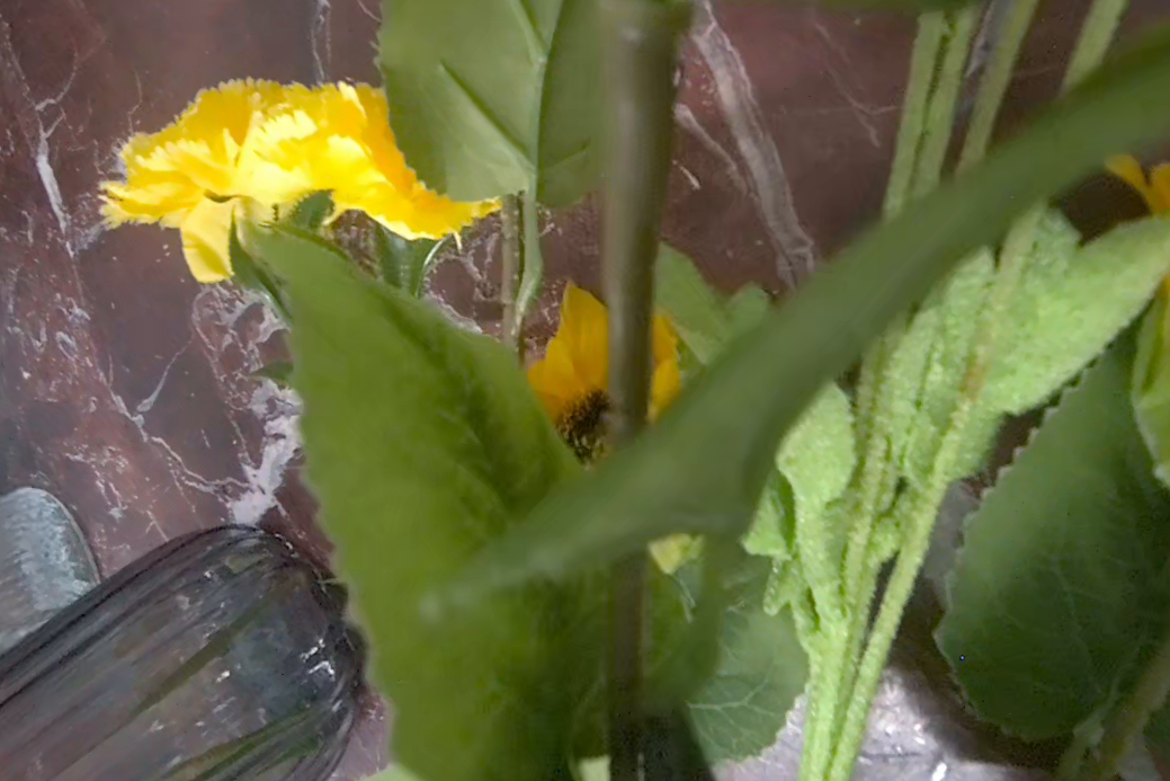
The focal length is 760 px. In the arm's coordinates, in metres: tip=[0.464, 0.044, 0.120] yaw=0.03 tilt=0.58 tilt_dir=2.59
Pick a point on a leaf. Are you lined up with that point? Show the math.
Leaf: pixel (490, 733)
Spot straight below the gripper: (743, 523)
Gap right in the picture ~ 0.005 m (measured parallel to the ground, though from here the point appears left of the landing spot)
Gap up in the picture ~ 0.020 m (measured parallel to the ground, though from here the point appears below the landing spot)
Picture right, in the arm's axes = (cos(yaw), sin(yaw)) = (cos(0.03), sin(0.03)) = (1.000, 0.030)
Picture up, in the arm's axes = (-sin(yaw), cos(yaw)) = (-0.030, 1.000)
Move = gap right * picture right + gap up * picture up = 0.005 * (1.000, 0.030) + 0.020 * (-0.030, 1.000) = (0.004, 0.020) m
Target = tip + move = (0.464, 0.044) + (0.004, 0.020) = (0.468, 0.064) m
Length of the move = sqrt(0.004**2 + 0.020**2) = 0.02040 m
Lined up (within 0.02 m)? 0.02040 >= 0.02, so no
